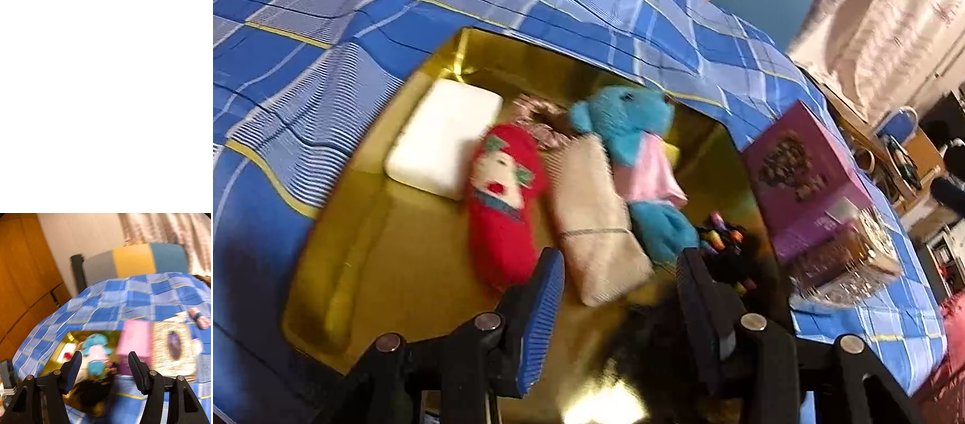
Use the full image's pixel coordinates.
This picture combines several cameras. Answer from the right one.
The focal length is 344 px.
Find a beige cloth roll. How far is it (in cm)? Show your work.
Location: (599, 216)
Opposite edges: (557, 234), (626, 205)
Apparent size = √((626 - 557)² + (234 - 205)²) = 75 px
Real size ≈ 4.8 cm
Depth = focal length × real size / apparent size = 344 × 4.8 / 75 = 22.0 cm
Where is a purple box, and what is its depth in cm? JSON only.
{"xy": [805, 188], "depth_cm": 23.4}
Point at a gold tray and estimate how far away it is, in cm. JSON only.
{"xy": [349, 222], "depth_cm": 13.7}
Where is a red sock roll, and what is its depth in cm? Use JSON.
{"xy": [502, 205], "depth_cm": 17.4}
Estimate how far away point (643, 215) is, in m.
0.23
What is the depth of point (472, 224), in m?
0.17
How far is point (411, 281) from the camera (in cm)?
15.6
